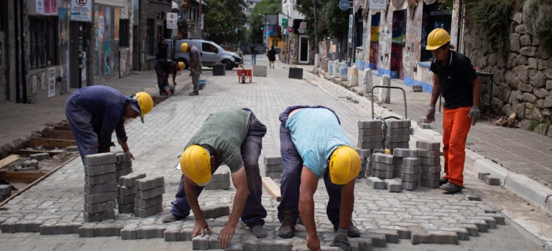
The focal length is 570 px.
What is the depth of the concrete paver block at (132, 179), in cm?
543.0
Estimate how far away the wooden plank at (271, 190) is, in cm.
644.1
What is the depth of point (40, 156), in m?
8.711
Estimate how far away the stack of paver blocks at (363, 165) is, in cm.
721.1
